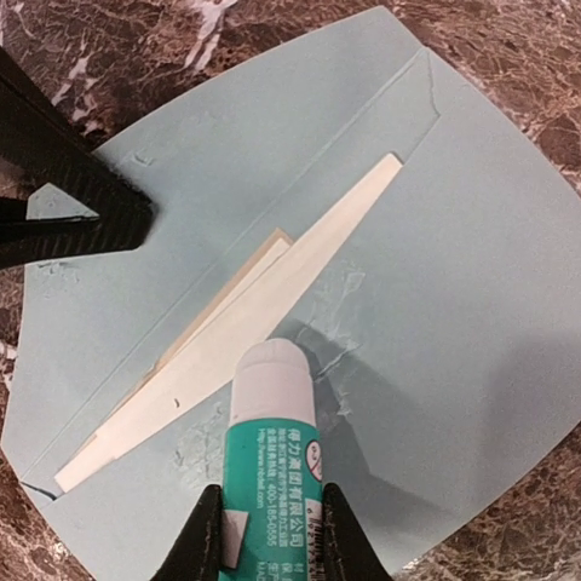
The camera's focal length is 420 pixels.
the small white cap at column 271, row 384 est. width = 2.0 centimetres
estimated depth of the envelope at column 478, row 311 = 10.4 centimetres
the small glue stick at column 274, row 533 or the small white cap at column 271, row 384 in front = The small glue stick
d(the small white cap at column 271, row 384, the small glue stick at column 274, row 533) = 3.6 centimetres
